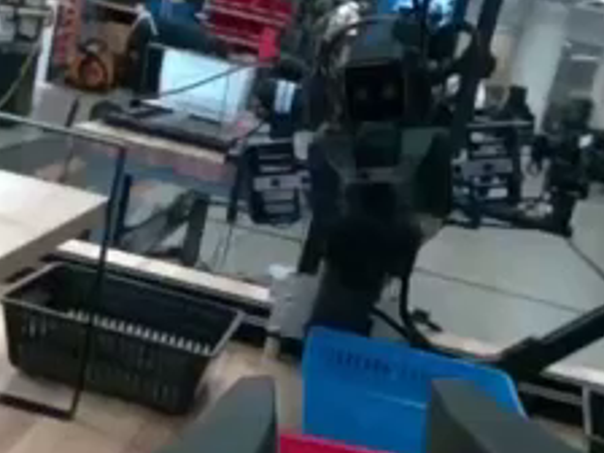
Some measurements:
which farther the spot at pixel 400,424 or the spot at pixel 187,451:
The spot at pixel 400,424
the spot at pixel 235,349 depth value:
74.5cm
the spot at pixel 82,57 or the spot at pixel 68,354 in front:
The spot at pixel 68,354
viewer distance to the spot at pixel 475,438:
8.6cm
distance from camera to the spot at pixel 419,443:
57.2cm
distance between the spot at pixel 82,57 and the spot at pixel 419,443:
366.6cm
distance the spot at pixel 235,349 to the spot at pixel 187,451:
67.2cm
3D dist the spot at pixel 400,424 to the spot at pixel 68,354:
22.9cm
